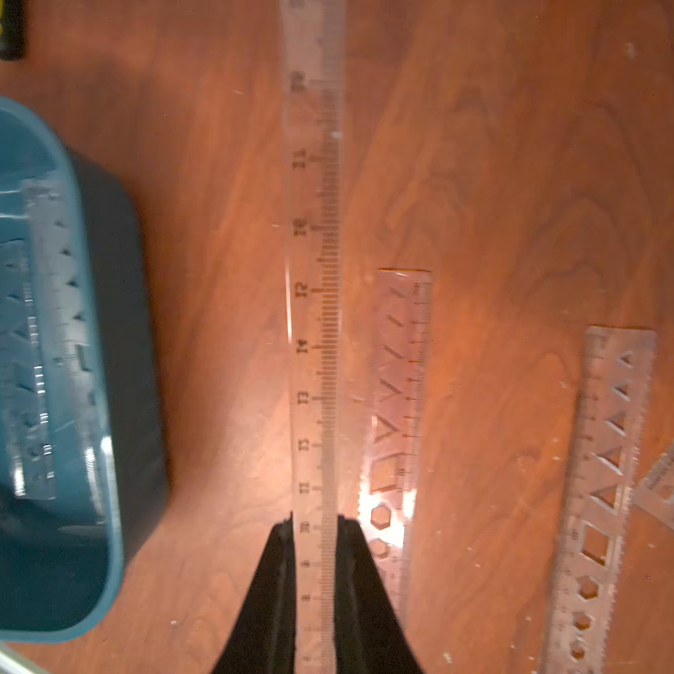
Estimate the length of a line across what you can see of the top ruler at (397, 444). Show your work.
True span ~ 2.9 cm
Edges: (367, 442), (419, 446)
Span in pixels = sqrt((419 - 367)**2 + (446 - 442)**2) = 52 px
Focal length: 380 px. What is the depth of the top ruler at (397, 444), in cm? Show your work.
Depth = focal length * true span / span in pixels = 380 * 2.9 / 52 = 21.2 cm
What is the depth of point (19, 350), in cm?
24.0
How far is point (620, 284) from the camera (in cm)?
19.0
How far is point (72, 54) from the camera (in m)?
0.22
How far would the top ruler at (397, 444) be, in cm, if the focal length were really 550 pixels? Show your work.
Depth = focal length * true span / span in pixels = 550 * 2.9 / 52 = 30.7 cm
